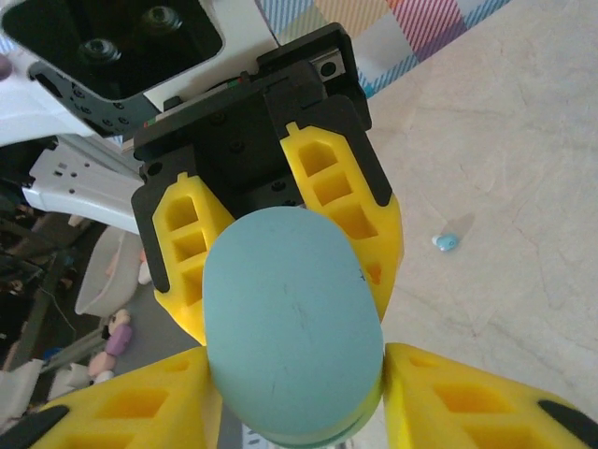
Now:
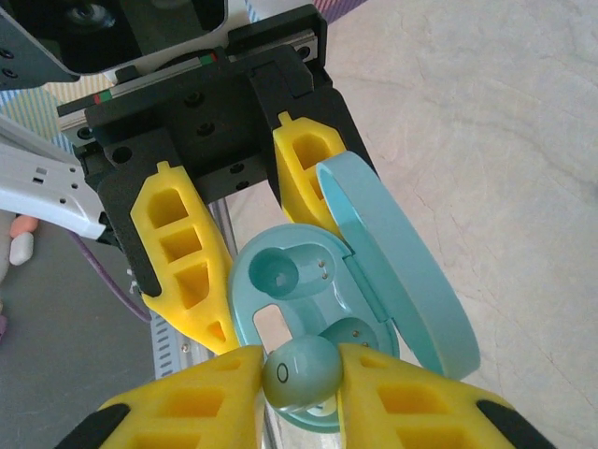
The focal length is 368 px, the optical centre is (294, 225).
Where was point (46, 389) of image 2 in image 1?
hidden
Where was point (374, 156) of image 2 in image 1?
[466, 187]
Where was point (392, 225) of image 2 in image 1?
moved
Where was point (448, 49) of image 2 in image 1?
[557, 71]
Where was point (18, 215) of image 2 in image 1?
hidden
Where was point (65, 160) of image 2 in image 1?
hidden
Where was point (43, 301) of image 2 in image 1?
[159, 317]
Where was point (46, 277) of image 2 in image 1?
hidden
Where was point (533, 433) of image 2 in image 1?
on the gripper
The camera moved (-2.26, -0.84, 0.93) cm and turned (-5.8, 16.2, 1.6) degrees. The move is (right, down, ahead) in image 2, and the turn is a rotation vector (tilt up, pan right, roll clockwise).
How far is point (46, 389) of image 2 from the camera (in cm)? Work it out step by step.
Same point in image 1: hidden, so can't triangulate
Estimated depth ≈ 52.8 cm
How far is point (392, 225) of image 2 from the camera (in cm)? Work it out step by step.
Same point in image 1: it moved, so can't triangulate
Estimated depth ≈ 8.4 cm
